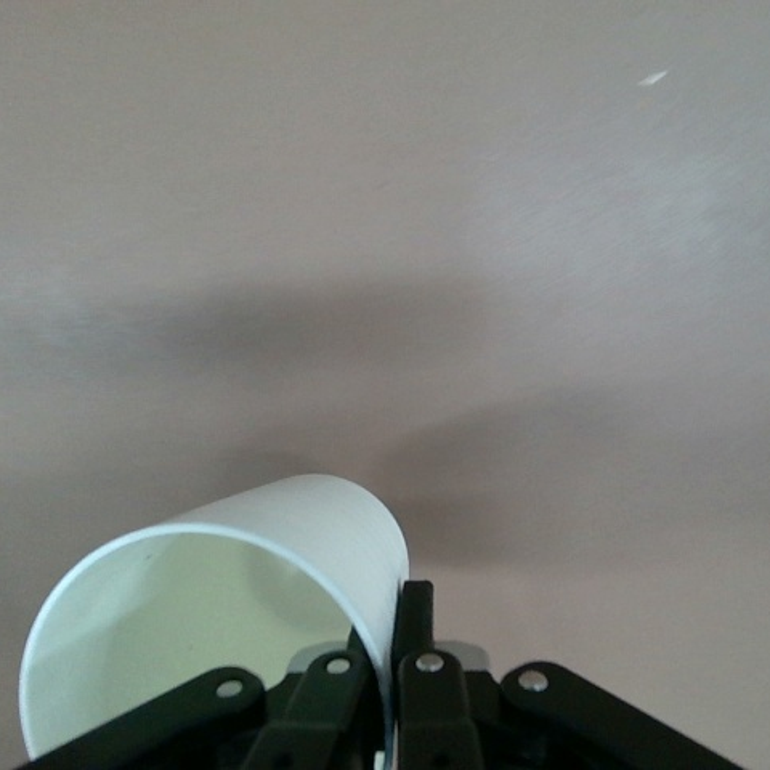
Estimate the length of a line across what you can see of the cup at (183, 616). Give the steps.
True size ≈ 7.1 cm
Opposite edges: (37, 616), (393, 616)
Size in pixels = 393 - 37 = 356 px
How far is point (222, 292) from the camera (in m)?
0.235
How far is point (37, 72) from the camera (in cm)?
22.3
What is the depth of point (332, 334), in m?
0.236
